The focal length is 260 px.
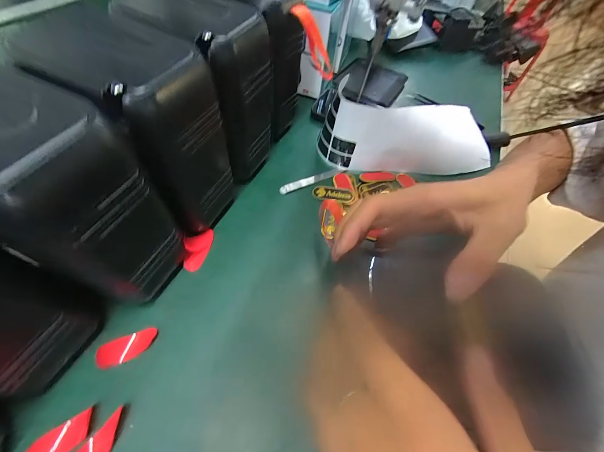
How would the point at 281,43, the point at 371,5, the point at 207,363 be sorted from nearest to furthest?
the point at 207,363, the point at 371,5, the point at 281,43

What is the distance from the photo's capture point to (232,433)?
7.03 inches

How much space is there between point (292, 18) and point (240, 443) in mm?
356

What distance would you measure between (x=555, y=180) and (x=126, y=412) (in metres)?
0.495

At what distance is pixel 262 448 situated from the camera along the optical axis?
0.579 feet

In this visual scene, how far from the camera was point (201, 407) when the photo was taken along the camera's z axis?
18.4 centimetres

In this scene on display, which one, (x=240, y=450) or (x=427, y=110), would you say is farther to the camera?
(x=427, y=110)

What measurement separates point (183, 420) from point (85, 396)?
7.4 cm

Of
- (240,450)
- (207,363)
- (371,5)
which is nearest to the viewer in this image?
(240,450)

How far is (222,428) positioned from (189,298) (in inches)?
4.00

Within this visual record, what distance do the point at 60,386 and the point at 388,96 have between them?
552mm

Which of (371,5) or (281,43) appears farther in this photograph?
(281,43)

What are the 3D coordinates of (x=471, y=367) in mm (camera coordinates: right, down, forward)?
(96, 81, 146)

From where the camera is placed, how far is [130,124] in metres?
0.151

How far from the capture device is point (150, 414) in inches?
7.12

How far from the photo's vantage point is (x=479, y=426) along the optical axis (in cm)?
12.4

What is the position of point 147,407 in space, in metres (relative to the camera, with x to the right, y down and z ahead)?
(-0.110, 0.130, 0.183)

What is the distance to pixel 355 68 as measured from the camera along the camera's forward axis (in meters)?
0.468

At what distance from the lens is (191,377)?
195 mm

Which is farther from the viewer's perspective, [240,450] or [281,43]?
[281,43]

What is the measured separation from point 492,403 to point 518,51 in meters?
0.718

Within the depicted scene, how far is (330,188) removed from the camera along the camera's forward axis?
0.310 metres

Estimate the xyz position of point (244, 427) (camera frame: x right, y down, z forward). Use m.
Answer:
(-0.041, 0.142, 0.181)
